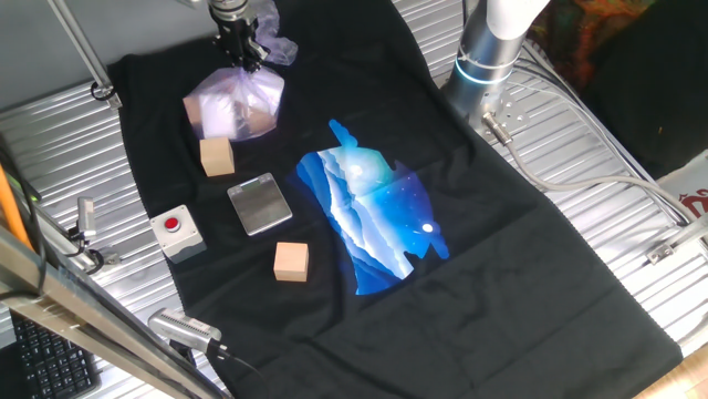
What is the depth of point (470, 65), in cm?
106.1
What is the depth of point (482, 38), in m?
0.989
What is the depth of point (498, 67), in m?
1.043
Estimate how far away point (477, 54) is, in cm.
102.8
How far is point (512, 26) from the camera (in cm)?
94.5
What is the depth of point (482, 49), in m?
1.009
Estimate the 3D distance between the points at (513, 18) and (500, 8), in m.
0.041
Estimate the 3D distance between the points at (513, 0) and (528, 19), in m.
0.069
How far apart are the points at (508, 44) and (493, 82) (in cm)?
10.6
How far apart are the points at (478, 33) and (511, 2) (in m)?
0.108
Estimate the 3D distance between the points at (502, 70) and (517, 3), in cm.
17.9
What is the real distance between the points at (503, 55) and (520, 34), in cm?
5.2
